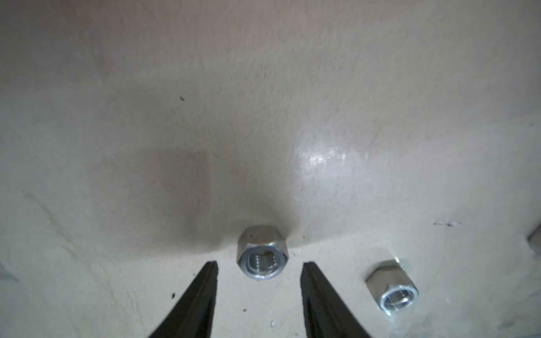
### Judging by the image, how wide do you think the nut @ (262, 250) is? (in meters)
About 0.025 meters.

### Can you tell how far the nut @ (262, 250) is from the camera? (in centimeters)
About 9.3 centimeters.

